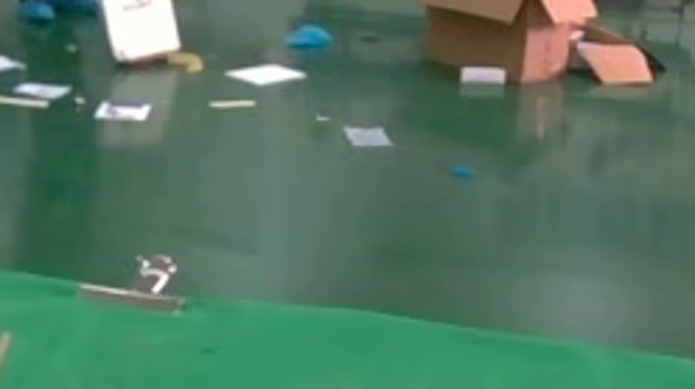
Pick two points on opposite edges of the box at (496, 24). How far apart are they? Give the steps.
Real size ~ 55.1 cm
Edge pixels: (426, 17), (570, 33)
Size in the image = sqrt((570 - 426)**2 + (33 - 17)**2) = 145 px
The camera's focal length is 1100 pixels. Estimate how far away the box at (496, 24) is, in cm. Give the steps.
Distance from the camera = focal length * real size / size in the image = 1100 * 55.1 / 145 = 418.0 cm
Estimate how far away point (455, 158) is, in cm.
345.5
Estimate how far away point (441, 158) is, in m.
3.443
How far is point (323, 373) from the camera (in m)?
0.693
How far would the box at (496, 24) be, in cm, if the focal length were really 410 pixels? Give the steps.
Distance from the camera = focal length * real size / size in the image = 410 * 55.1 / 145 = 155.8 cm
